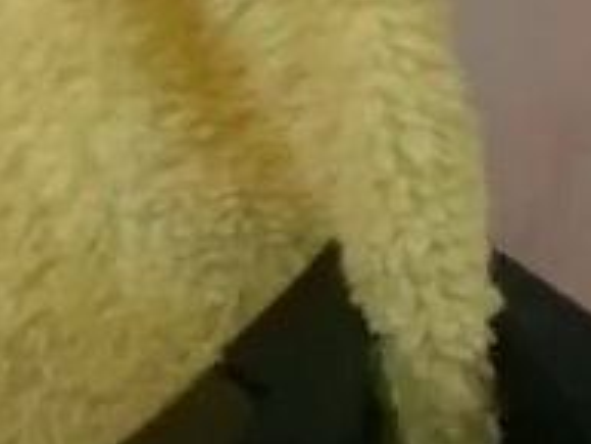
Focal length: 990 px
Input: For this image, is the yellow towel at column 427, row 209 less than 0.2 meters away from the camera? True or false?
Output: true
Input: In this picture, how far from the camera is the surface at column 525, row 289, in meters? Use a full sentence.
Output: The depth of the surface at column 525, row 289 is 0.091 meters.
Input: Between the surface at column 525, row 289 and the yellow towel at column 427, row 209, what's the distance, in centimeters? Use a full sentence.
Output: Going straight from the surface at column 525, row 289 to the yellow towel at column 427, row 209 covers 1.2 centimeters.
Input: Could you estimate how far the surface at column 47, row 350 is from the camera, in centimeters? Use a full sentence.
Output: Along the camera's viewing axis, the surface at column 47, row 350 is 10.8 centimeters out.
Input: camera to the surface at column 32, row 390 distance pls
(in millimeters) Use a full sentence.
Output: The surface at column 32, row 390 sits 108 millimeters from the camera.
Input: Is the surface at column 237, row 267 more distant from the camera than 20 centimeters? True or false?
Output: false
